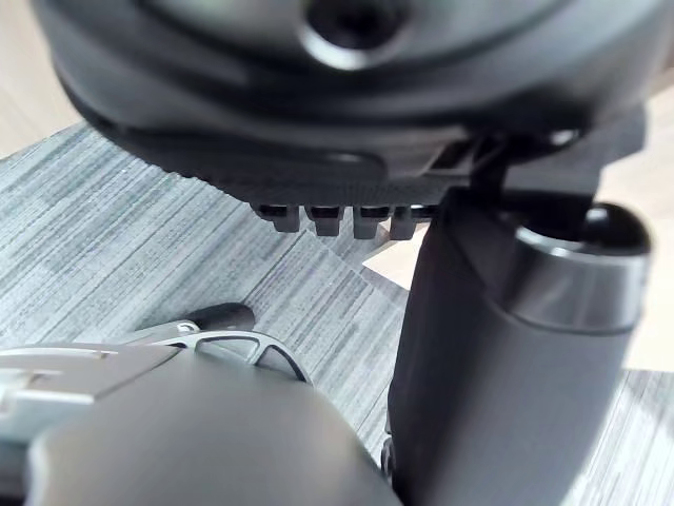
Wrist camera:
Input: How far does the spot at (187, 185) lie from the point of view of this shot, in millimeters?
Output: Around 546 mm
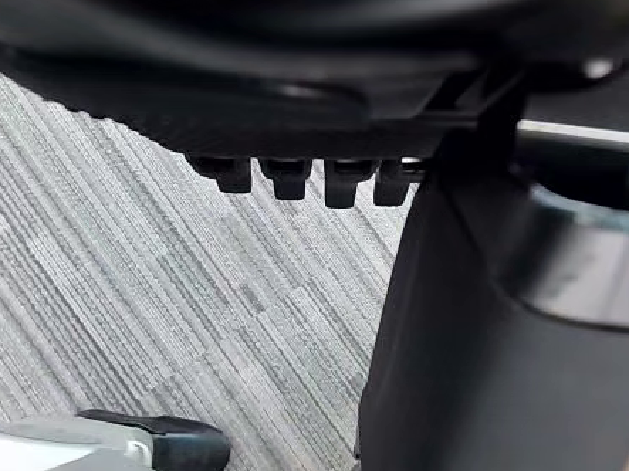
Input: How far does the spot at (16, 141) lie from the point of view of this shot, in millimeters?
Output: Around 575 mm
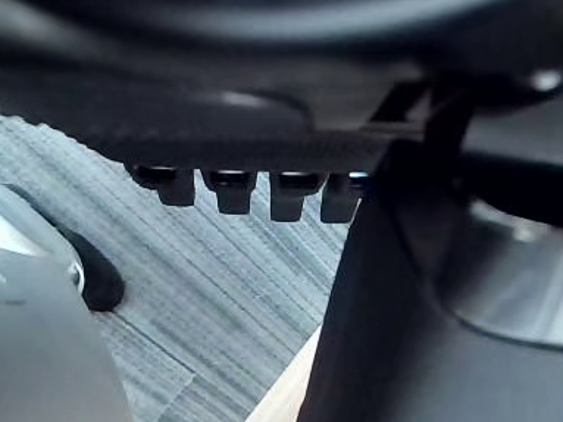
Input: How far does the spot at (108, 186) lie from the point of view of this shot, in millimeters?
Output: Around 561 mm
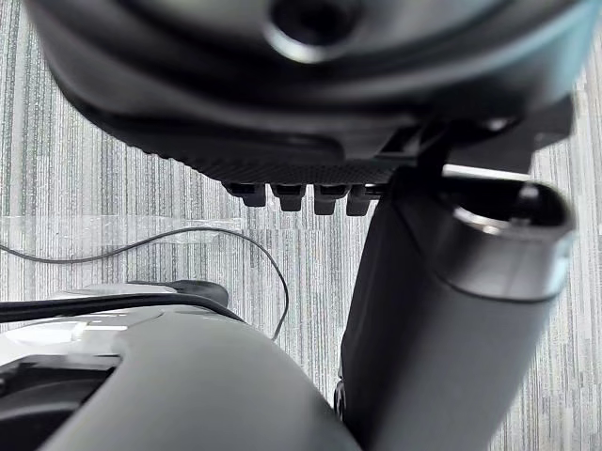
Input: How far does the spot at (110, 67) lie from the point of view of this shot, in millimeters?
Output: Around 43 mm
